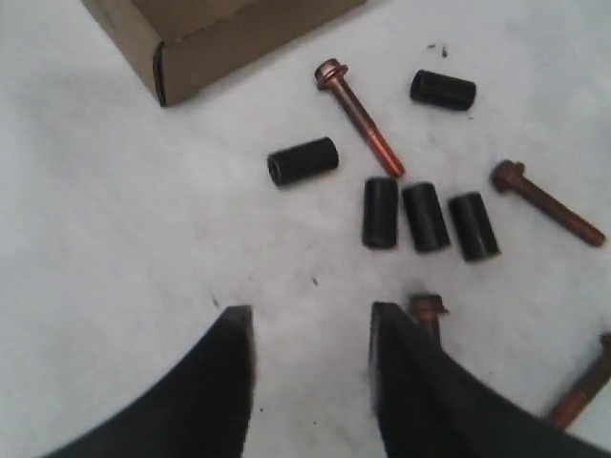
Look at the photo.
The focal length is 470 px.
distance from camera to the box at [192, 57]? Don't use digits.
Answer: twenty-two centimetres
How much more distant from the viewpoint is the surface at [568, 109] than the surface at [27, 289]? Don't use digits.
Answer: ten centimetres
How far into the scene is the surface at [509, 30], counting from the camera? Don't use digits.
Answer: thirty-one centimetres
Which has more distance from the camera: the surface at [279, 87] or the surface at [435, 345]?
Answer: the surface at [279, 87]
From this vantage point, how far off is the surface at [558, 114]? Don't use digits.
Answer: thirty centimetres
